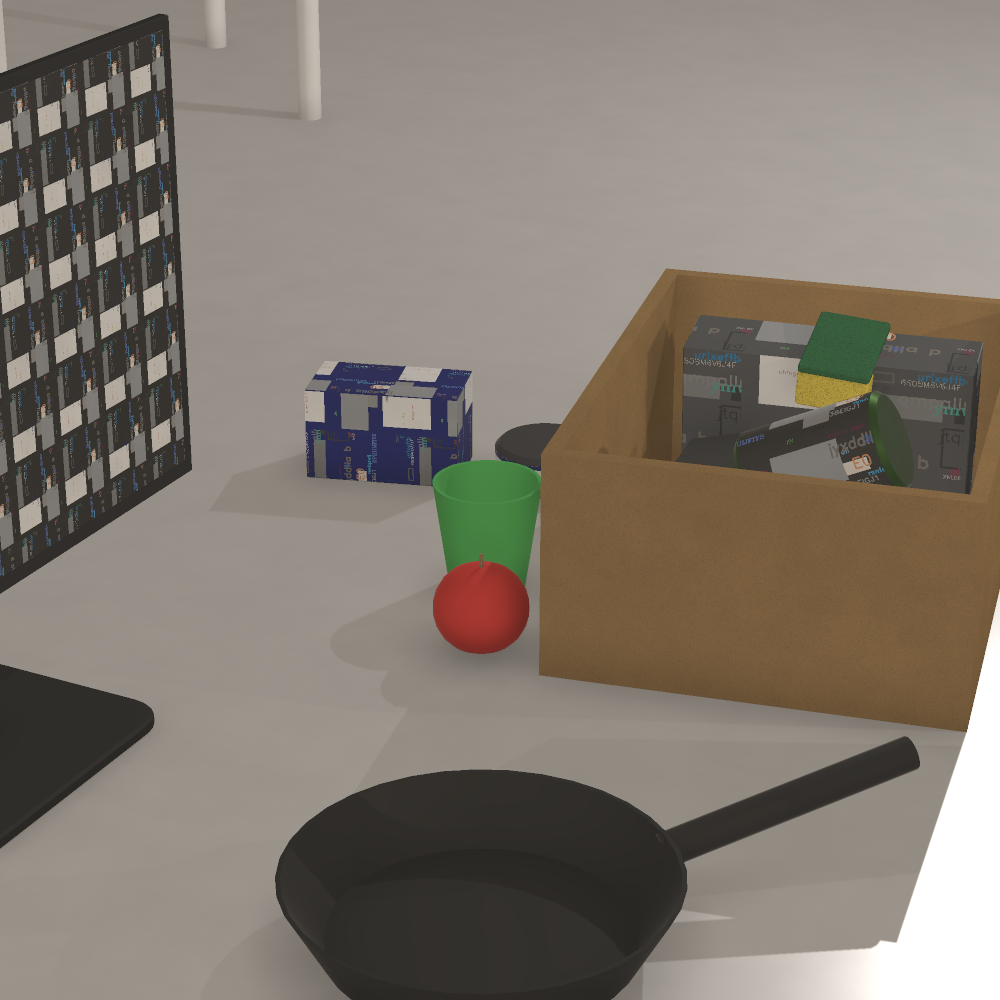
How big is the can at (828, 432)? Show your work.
Physical span ≈ 10.3 cm
Edges: (764, 425), (909, 441)
Span in pixels = √((909 - 764)² + (441 - 425)²) = 146 px
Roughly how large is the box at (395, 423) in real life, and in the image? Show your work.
Physical span ≈ 13.9 cm
Edges: (305, 418), (472, 429)
Span in pixels = √((472 - 305)² + (429 - 418)²) = 167 px
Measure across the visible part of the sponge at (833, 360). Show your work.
Physical span ≈ 5.5 cm
Edges: (804, 351), (872, 372)
Span in pixels = √((872 - 804)² + (372 - 351)²) = 71 px
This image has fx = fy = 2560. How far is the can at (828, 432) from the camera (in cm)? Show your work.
Distance = focal length × physical span / span in pixels = 2560 × 10.3 / 146 = 180.6 cm
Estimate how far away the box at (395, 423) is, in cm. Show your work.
Distance = focal length × physical span / span in pixels = 2560 × 13.9 / 167 = 213.1 cm
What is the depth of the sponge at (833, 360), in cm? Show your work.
Distance = focal length × physical span / span in pixels = 2560 × 5.5 / 71 = 198.3 cm
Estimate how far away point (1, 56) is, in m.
2.926
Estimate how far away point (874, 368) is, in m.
1.943
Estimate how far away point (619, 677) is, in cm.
179.1
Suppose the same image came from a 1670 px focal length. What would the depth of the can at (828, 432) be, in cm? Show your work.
Distance = focal length × physical span / span in pixels = 1670 × 10.3 / 146 = 117.8 cm
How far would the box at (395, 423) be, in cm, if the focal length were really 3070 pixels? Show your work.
Distance = focal length × physical span / span in pixels = 3070 × 13.9 / 167 = 255.5 cm
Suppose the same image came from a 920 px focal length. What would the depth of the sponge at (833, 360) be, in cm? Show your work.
Distance = focal length × physical span / span in pixels = 920 × 5.5 / 71 = 71.3 cm
